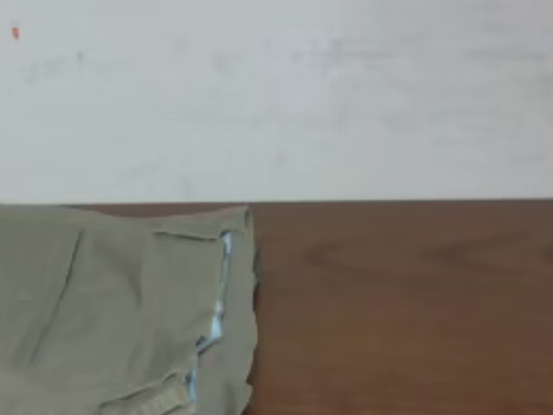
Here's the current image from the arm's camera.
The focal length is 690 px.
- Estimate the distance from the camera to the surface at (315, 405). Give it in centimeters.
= 43.5
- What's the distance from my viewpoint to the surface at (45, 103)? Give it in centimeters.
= 63.5
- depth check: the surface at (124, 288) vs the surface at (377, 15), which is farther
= surface at (377, 15)
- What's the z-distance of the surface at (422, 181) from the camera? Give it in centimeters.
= 68.8
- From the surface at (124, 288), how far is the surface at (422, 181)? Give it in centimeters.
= 34.2
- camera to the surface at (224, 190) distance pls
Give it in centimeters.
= 68.3
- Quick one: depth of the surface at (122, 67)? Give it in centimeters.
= 62.4
